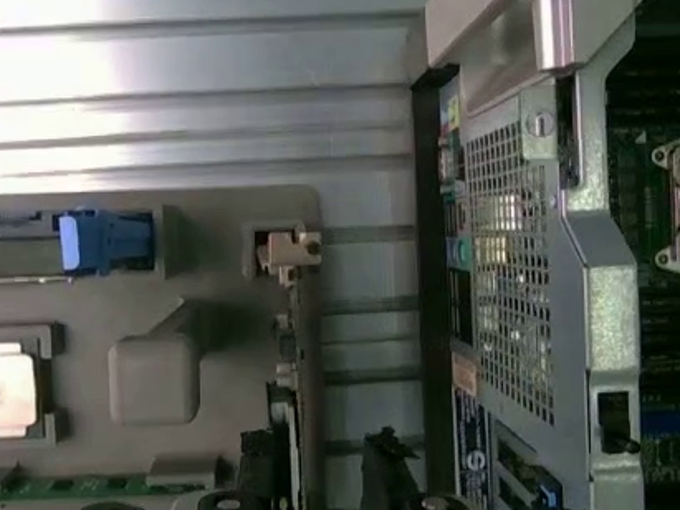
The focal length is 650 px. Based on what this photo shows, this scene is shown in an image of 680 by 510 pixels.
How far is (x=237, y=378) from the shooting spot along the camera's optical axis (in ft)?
1.177

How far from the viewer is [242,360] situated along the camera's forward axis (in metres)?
0.359

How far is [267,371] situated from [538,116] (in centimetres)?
20.9

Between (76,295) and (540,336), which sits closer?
(540,336)

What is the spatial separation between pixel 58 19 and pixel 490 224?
0.256 metres

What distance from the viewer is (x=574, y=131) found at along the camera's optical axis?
0.220 m

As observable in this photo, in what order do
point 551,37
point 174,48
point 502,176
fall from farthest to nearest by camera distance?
point 174,48 > point 502,176 > point 551,37

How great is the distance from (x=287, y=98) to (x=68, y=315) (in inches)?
6.67

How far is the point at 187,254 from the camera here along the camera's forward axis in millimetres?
352

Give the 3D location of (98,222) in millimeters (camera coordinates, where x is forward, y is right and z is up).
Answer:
(203, -77, 10)

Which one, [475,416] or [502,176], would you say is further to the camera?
[475,416]

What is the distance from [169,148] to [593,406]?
0.824 ft

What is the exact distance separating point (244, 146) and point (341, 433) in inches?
6.71

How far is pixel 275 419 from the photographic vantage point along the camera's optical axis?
0.286 m

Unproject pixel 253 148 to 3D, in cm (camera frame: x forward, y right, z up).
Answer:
(36.0, -4.8, 5.9)

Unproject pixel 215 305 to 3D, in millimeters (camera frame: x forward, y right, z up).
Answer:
(355, -68, -28)

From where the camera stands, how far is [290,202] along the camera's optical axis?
35.9 centimetres

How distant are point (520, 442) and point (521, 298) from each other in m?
0.062

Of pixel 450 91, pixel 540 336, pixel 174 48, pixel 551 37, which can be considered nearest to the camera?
pixel 551 37

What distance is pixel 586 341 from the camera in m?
0.206

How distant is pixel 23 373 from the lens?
329 mm

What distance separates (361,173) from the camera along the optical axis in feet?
1.205

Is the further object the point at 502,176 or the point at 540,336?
the point at 502,176
